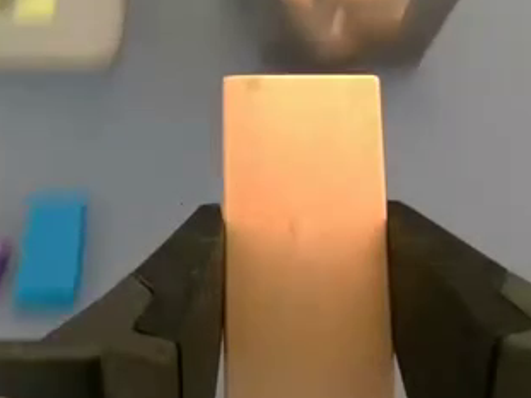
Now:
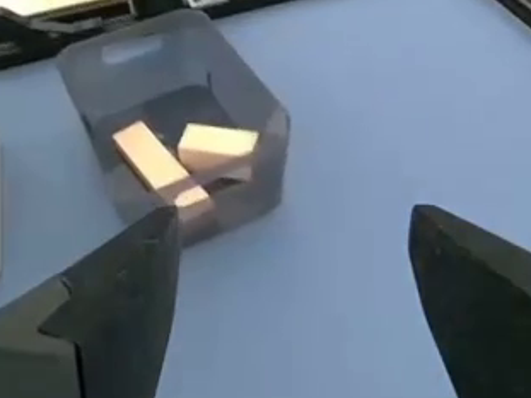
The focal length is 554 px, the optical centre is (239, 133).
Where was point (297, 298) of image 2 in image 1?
[422, 154]
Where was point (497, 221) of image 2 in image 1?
out of view
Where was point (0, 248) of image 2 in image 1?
[123, 28]
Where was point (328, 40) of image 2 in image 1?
out of view
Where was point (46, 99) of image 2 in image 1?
out of view
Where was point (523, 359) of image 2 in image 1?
on the gripper
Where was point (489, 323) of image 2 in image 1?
on the gripper
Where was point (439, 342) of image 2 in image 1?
on the gripper
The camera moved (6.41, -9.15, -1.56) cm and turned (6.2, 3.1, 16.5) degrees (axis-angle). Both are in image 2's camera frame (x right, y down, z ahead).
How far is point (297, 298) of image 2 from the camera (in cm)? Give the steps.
Match in image 1: (422, 154)
Lens distortion: small
With the camera's turn undone = (422, 154) rotated by (-6.2, -3.1, -16.5) degrees = (397, 165)
Parallax in y = 165 - 298 = -133 px
Pixels from centre = 165 - 133 = 32 px
Depth = (focal length * move down - pixels from centre * move ahead) / parallax = (554 * (-9.15) - 32 * (-1.56)) / (-133) = (-5069.1 - (-49.92)) / (-133) = -5019.18 / (-133) = 37.7 cm
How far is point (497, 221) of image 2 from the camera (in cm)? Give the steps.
Match in image 1: out of view, so can't triangulate
Estimated depth ≈ 40.4 cm
